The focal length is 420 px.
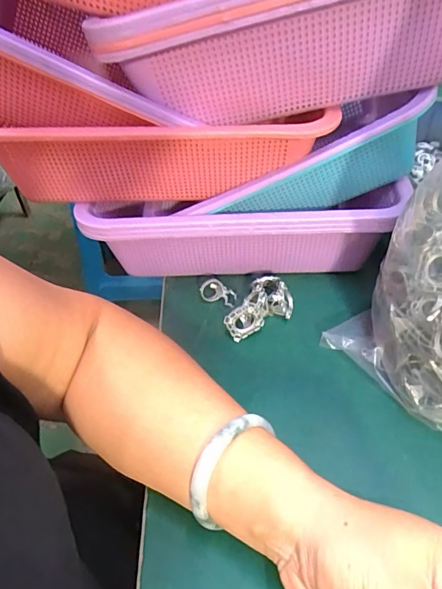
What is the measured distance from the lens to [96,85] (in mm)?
290

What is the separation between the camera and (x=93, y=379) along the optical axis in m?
0.28

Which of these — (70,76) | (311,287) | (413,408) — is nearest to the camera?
(70,76)

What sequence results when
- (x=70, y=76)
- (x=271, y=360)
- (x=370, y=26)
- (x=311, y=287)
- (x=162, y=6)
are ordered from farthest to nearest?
(x=311, y=287)
(x=271, y=360)
(x=70, y=76)
(x=162, y=6)
(x=370, y=26)

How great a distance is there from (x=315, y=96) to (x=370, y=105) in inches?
6.90

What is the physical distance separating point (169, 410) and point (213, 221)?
163 mm

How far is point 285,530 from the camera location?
0.670 feet

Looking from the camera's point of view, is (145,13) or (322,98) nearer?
(145,13)

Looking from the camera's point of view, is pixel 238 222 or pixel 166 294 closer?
pixel 238 222

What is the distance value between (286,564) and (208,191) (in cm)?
27.8

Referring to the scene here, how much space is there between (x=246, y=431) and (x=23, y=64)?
0.920 ft

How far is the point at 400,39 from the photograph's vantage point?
1.021 ft

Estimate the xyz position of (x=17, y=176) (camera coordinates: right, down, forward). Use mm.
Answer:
(-168, -98, 351)

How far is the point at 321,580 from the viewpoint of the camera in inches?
7.16

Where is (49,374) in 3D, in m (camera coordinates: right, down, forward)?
(-0.112, 0.052, 0.275)

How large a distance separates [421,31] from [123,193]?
26.0 cm

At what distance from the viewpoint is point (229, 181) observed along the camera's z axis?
14.14 inches

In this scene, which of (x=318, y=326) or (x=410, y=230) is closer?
(x=410, y=230)

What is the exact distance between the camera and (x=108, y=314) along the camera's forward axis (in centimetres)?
31.1

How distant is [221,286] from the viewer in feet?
1.34

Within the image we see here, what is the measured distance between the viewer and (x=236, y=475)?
0.735 ft

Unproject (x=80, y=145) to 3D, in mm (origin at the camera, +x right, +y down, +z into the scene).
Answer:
(-106, -112, 318)

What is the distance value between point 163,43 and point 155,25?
10 mm
